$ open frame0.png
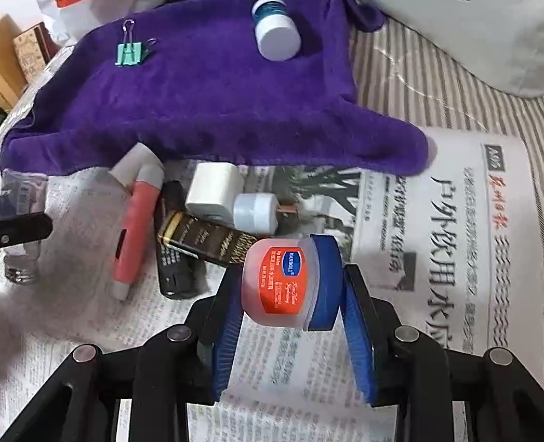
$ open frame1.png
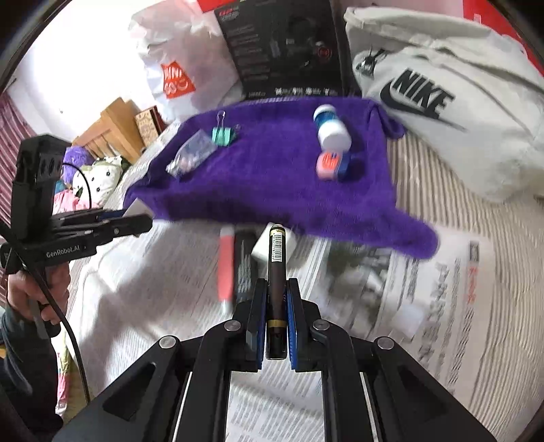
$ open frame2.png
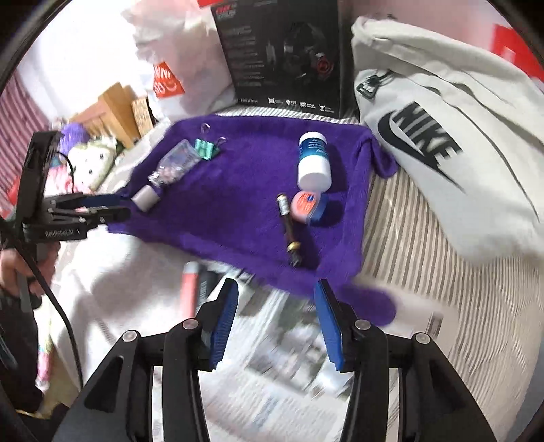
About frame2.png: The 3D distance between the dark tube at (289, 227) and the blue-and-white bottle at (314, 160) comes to 3in.
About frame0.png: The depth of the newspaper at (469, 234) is 6in.
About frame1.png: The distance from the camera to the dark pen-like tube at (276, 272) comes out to 5in.
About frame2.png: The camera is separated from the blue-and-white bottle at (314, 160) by 8in.
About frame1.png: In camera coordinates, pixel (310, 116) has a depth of 11in.
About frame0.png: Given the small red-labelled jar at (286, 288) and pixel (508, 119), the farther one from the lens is pixel (508, 119).
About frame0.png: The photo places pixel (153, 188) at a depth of 8in.
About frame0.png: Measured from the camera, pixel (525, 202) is 6in away.
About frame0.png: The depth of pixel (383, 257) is 7in.
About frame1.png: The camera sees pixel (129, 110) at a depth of 25in.
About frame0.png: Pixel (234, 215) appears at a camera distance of 7in.
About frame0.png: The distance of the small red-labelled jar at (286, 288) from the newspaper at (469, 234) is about 5in.
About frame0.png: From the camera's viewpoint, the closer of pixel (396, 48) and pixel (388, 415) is pixel (388, 415).
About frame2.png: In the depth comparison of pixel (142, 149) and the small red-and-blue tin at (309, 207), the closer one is the small red-and-blue tin at (309, 207).
